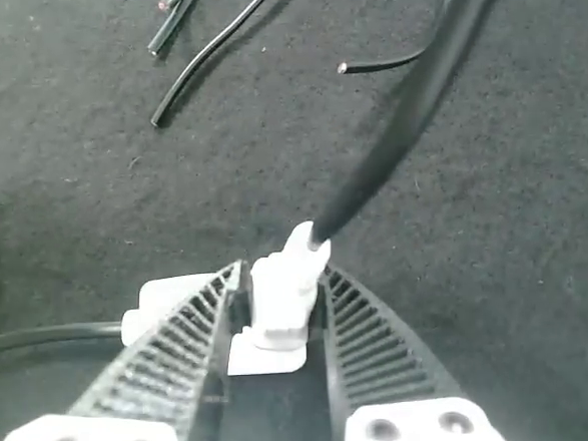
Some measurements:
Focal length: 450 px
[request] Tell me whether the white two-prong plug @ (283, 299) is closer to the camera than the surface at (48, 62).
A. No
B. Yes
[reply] B
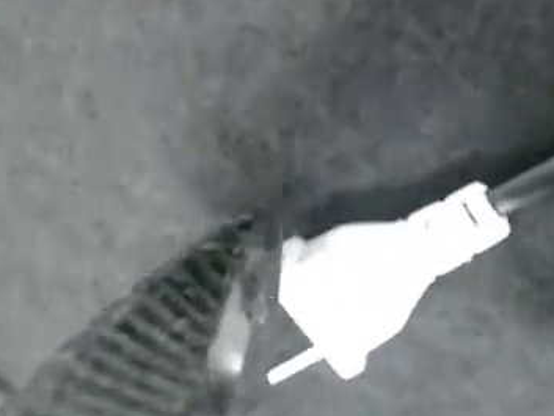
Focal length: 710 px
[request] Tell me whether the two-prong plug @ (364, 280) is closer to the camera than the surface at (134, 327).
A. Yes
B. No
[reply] B
